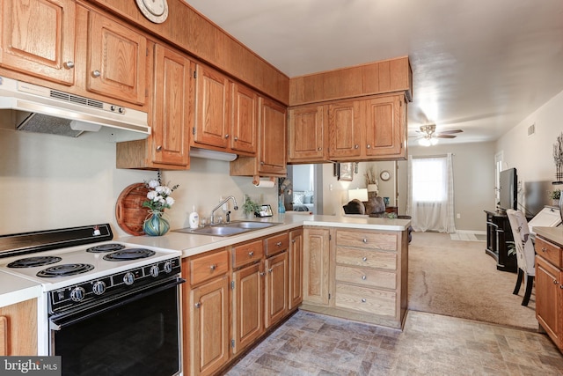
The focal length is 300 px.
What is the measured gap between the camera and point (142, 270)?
4.81 feet

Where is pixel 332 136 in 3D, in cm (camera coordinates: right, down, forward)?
(55, -55, 328)

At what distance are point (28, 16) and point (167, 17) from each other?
2.61 ft

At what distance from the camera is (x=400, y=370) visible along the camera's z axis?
2.10 m

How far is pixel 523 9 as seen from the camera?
6.83 ft

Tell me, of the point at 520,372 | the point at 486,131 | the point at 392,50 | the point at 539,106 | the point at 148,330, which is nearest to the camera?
the point at 148,330

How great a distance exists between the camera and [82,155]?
182cm

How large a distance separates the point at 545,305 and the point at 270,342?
2.19 meters

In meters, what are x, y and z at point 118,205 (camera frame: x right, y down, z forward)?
(-1.08, 0.12, 2.01)

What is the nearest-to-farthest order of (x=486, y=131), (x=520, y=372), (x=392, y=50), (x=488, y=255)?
(x=520, y=372) → (x=392, y=50) → (x=488, y=255) → (x=486, y=131)

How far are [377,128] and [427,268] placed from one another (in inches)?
111

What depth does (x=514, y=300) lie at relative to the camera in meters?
3.37

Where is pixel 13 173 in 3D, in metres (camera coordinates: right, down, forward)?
(-1.36, -0.07, 1.54)

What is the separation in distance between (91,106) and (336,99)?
2.33 meters

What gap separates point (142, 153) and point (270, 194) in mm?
1991

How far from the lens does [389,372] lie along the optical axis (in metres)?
2.07

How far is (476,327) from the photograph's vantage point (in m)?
2.75

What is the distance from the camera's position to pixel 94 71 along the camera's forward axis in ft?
5.12

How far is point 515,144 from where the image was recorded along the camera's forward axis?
591 cm

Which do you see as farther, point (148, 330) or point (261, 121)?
point (261, 121)

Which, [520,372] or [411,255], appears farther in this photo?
[411,255]

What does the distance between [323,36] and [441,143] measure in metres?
6.87
